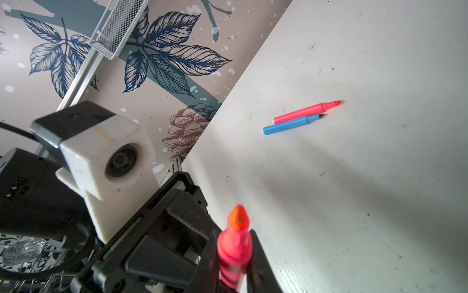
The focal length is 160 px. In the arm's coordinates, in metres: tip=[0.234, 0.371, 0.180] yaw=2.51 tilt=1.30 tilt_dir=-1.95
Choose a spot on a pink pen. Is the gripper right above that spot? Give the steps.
Pink pen: at (234, 239)
Going straight down, the gripper lands at: (332, 268)
Gap right in the image ≈ 0.019 m (measured in the arm's xy plane; from this camera angle, the point appears left of the landing spot)
Gap up in the image ≈ -0.007 m (measured in the arm's xy plane; from this camera angle, the point appears above the landing spot)
Image right, in the arm's axes = (cos(yaw), sin(yaw)) = (cos(2.51), sin(2.51)) = (-0.807, 0.590)
Image up, in the arm's axes = (-sin(yaw), cos(yaw)) = (-0.590, -0.807)
Move = gap right * image right + gap up * image up = 0.019 * (-0.807, 0.590) + (-0.007) * (-0.590, -0.807) = (-0.011, 0.017) m
Goal = tip + move = (0.234, 0.371) + (-0.011, 0.017) = (0.223, 0.388) m
Length of the move = sqrt((-0.011)^2 + 0.017^2) = 0.02025 m
Lined up (within 0.02 m)? 0.02025 >= 0.02, so no
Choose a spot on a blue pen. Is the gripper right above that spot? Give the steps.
Blue pen: at (301, 121)
Going straight down, the gripper lands at: (332, 268)
Gap right in the image ≈ 0.032 m (measured in the arm's xy plane; from this camera angle, the point appears left of the landing spot)
Gap up in the image ≈ 0.195 m
Image right, in the arm's axes = (cos(yaw), sin(yaw)) = (cos(2.51), sin(2.51)) = (-0.807, 0.590)
Image up, in the arm's axes = (-sin(yaw), cos(yaw)) = (-0.590, -0.807)
Move = gap right * image right + gap up * image up = 0.032 * (-0.807, 0.590) + 0.195 * (-0.590, -0.807) = (-0.141, -0.138) m
Goal = tip + move = (0.234, 0.371) + (-0.141, -0.138) = (0.093, 0.233) m
Length of the move = sqrt((-0.141)^2 + (-0.138)^2) = 0.197 m
Lined up (within 0.02 m)? 0.197 >= 0.02, so no
